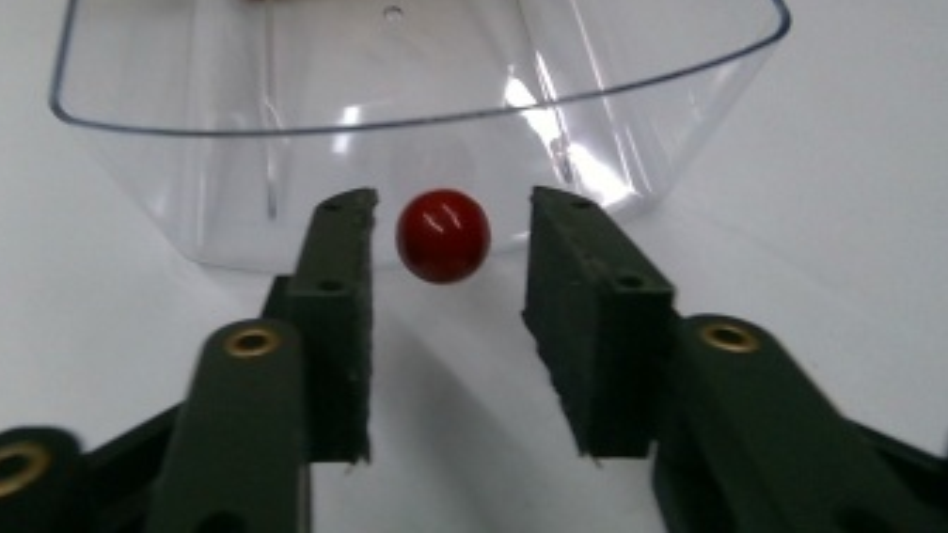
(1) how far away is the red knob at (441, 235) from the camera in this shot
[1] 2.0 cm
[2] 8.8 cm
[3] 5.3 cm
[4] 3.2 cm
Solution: 2
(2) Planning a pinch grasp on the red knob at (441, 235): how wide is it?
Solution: 1.4 cm
